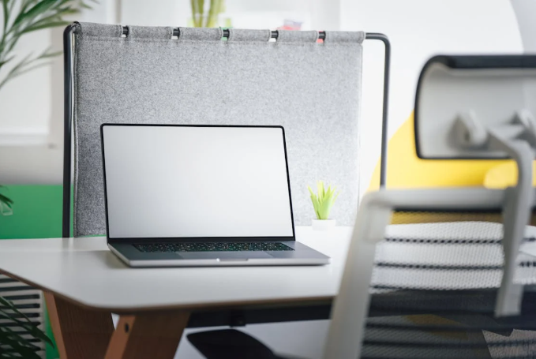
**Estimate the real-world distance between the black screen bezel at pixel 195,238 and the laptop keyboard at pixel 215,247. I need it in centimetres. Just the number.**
9

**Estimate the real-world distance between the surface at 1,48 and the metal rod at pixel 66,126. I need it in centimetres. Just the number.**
66

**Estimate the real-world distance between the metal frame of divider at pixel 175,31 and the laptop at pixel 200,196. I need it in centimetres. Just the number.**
40

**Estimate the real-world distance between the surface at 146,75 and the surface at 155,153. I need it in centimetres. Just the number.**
25

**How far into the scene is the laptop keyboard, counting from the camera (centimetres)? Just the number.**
173

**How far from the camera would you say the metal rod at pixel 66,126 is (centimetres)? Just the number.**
200

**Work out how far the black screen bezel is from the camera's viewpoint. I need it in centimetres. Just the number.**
181

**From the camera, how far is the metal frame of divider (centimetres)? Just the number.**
204

